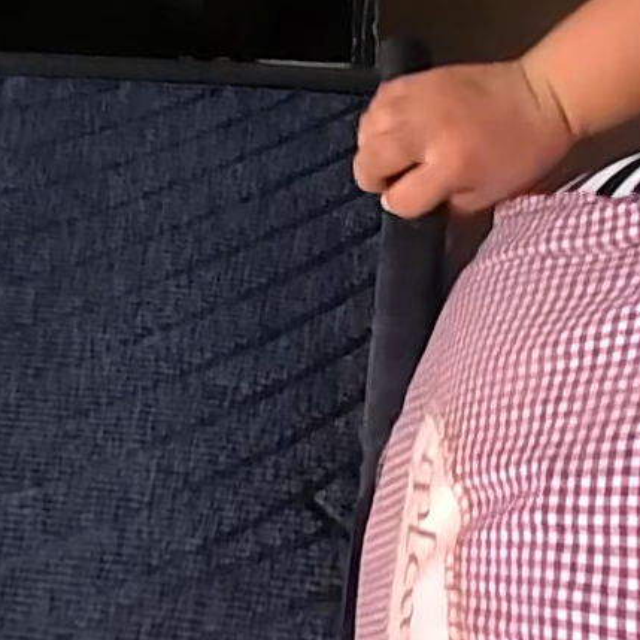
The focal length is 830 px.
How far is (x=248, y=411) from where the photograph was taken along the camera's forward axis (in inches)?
19.28

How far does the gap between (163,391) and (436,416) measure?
249 mm

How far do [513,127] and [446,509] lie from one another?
0.948ft

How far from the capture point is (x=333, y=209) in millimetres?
544

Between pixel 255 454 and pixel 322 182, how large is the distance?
0.184 metres

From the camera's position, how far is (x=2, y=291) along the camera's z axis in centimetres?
52.6

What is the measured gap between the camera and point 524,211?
0.284m

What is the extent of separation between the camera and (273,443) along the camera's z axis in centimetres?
48.3

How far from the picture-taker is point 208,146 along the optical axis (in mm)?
561

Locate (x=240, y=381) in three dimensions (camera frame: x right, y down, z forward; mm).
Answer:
(-47, 34, 496)

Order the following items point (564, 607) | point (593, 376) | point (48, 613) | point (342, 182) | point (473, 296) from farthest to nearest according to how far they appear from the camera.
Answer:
1. point (342, 182)
2. point (48, 613)
3. point (473, 296)
4. point (593, 376)
5. point (564, 607)

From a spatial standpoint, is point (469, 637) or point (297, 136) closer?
point (469, 637)

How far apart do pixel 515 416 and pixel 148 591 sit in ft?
0.919

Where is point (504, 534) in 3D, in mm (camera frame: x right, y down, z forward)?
(48, 54, 225)

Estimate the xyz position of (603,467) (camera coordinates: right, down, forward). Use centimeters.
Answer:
(6.7, 3.4, 20.4)

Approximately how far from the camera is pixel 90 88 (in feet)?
1.921

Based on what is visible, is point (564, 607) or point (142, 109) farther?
point (142, 109)

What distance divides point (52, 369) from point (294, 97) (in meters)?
0.247

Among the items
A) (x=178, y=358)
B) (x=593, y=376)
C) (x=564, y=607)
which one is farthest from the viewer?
(x=178, y=358)

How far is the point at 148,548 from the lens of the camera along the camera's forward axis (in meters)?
0.460

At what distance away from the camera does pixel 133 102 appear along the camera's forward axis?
0.583 m

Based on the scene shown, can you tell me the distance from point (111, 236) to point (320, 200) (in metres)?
0.138

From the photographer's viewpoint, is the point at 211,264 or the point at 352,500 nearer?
the point at 352,500
